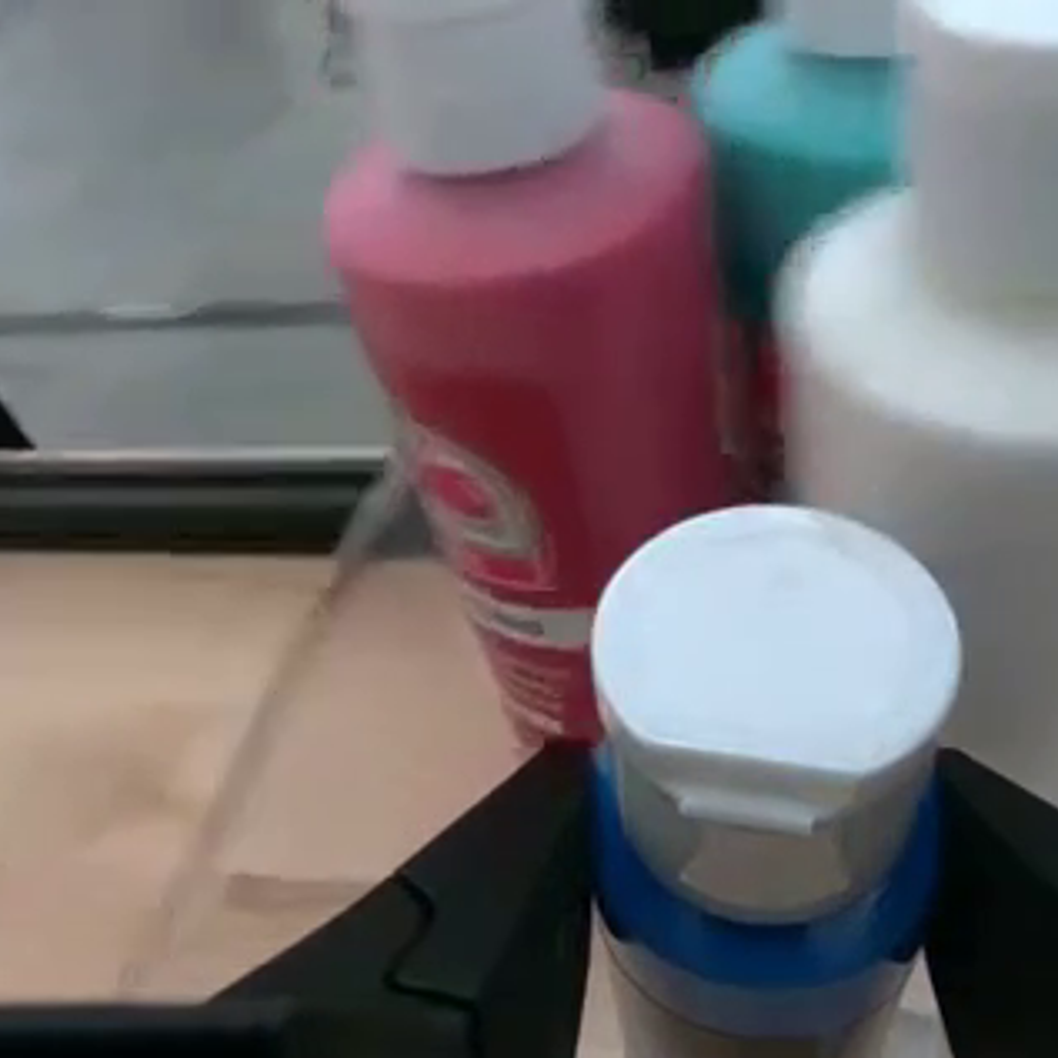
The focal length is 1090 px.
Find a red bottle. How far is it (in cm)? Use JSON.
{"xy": [522, 201], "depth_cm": 12.5}
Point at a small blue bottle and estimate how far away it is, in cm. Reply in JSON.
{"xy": [772, 629], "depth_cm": 8.2}
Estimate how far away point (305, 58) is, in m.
2.857
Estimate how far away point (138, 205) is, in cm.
242.2
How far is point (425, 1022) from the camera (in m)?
0.056
